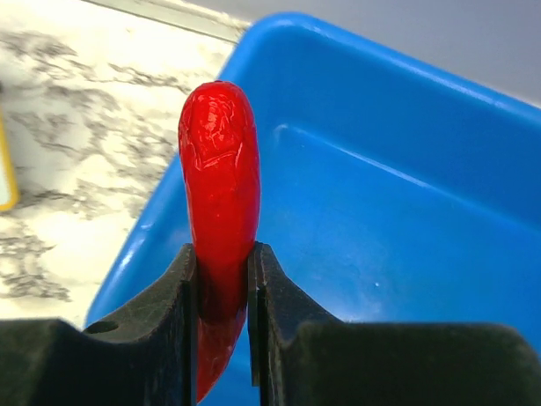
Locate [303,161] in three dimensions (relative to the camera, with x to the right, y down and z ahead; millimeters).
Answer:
(33, -43, 404)

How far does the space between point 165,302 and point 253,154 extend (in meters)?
0.055

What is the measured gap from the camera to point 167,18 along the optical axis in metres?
0.446

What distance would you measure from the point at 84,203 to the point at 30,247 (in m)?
0.068

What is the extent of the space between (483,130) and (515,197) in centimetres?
9.6

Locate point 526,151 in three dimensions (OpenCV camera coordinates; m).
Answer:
(0.204, -0.041, 0.317)

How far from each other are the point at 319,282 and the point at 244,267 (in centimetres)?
25.7

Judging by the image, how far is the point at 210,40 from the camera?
44.0 cm

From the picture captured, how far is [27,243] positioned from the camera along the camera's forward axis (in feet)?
1.197

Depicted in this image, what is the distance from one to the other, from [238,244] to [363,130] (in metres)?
0.281

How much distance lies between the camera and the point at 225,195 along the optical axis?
0.118 m

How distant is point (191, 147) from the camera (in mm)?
116

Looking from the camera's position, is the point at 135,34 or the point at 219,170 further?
the point at 135,34

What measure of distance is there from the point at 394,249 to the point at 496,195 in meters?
0.108

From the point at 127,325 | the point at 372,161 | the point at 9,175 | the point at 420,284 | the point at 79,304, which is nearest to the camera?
the point at 127,325

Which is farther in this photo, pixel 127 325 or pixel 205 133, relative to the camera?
pixel 205 133

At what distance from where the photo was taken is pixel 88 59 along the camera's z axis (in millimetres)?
423

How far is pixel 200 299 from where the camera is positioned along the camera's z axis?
0.098 metres

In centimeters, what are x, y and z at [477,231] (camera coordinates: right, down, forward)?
(20.8, 2.8, 39.6)

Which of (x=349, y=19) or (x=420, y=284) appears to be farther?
(x=349, y=19)

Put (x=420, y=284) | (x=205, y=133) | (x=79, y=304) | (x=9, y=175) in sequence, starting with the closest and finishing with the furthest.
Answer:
(x=205, y=133), (x=9, y=175), (x=79, y=304), (x=420, y=284)

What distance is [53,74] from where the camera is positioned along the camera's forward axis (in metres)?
0.415

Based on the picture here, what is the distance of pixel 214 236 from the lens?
0.122 meters
